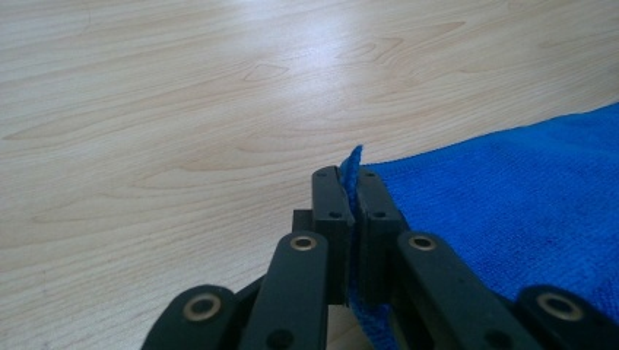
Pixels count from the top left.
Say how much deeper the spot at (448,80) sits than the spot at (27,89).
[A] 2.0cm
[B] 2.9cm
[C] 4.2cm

C

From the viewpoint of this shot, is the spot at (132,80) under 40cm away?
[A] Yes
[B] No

A

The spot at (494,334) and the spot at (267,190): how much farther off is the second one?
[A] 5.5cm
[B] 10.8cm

B

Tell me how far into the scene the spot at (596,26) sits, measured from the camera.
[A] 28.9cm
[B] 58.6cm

A

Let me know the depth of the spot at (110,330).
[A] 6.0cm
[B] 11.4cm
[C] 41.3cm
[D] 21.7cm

B

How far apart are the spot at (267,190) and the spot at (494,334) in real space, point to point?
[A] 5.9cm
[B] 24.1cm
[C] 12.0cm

C

